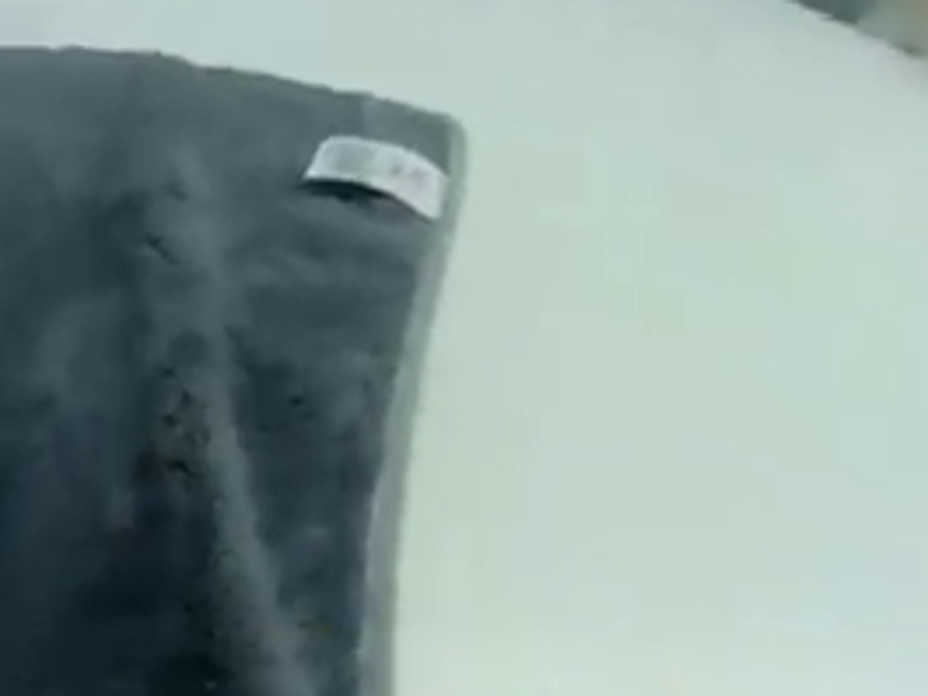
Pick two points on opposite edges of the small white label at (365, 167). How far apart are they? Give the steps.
Physical size ≈ 5.4 cm
Endpoints: (316, 152), (446, 193)
Size in pixels = sqrt((446 - 316)^2 + (193 - 152)^2) = 136 px
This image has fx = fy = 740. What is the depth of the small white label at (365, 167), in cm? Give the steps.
Distance from the camera = focal length * physical size / size in pixels = 740 * 5.4 / 136 = 29.4 cm
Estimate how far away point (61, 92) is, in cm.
30.7
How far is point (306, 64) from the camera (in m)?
0.369
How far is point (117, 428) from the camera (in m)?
0.180
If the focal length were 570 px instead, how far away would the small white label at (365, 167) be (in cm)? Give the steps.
Distance from the camera = focal length * physical size / size in pixels = 570 * 5.4 / 136 = 22.6 cm
